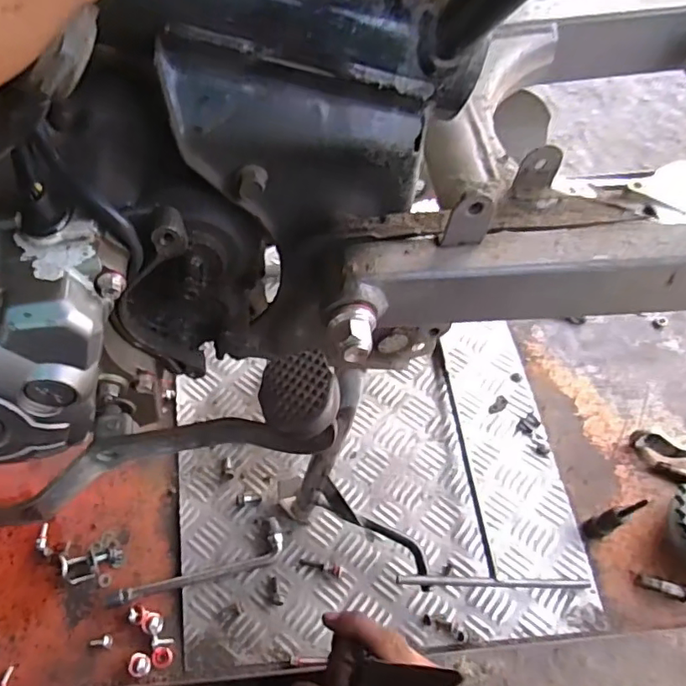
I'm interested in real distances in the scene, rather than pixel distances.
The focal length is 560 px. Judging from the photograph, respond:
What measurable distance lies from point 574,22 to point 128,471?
1.670 ft

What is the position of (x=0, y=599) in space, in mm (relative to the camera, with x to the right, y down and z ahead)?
(-333, 247, 462)

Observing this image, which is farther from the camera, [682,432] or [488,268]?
[682,432]

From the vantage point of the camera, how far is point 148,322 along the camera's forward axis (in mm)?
319

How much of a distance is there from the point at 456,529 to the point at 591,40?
1.314ft

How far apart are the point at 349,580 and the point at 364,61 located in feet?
1.400

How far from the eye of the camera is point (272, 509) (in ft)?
1.801

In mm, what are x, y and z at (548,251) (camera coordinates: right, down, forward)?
(93, -38, 291)

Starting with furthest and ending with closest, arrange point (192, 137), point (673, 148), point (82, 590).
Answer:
point (673, 148), point (82, 590), point (192, 137)

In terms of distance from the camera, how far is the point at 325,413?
0.229m

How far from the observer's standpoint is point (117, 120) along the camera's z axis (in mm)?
276

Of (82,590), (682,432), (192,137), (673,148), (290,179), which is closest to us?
(192,137)

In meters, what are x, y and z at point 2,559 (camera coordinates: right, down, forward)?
(-0.341, 0.216, 0.484)

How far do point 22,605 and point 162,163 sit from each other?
434 mm

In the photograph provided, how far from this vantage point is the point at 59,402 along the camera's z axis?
0.255 meters

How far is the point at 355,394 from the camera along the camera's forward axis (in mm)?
449

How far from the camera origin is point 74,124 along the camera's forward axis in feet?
0.881

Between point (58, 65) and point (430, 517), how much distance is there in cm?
49.9

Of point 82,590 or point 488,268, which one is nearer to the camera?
point 488,268

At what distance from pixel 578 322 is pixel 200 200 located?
56.6 cm

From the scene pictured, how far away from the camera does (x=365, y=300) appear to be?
0.281 metres

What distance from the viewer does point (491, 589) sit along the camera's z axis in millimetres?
527
